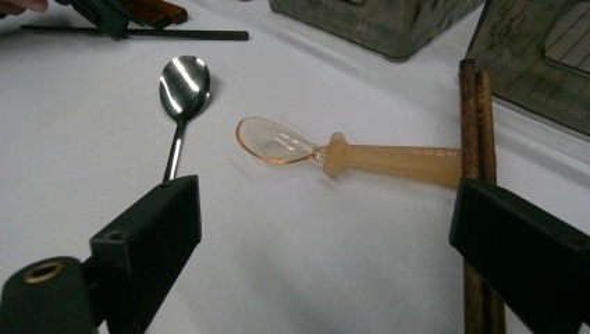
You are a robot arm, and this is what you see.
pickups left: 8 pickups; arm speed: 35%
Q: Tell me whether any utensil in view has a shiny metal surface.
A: Yes, one does.
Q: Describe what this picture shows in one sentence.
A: A white table holds a metal spoon, a clear-bowled spoon with a tan handle, a pair of brown wooden chopsticks and some dark translucent containers, with black gripper fingers in the foreground.
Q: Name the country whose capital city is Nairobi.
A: Nairobi is the capital of Kenya.
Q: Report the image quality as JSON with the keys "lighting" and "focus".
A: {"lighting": "fairly even, a little dim, with bright reflections on shiny metal", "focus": "mostly clear, slightly soft and grainy"}
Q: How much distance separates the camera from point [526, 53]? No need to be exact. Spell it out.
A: Six inches
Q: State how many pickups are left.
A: There are 8 pickups left.
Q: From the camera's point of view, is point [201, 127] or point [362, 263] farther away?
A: Point [201, 127]
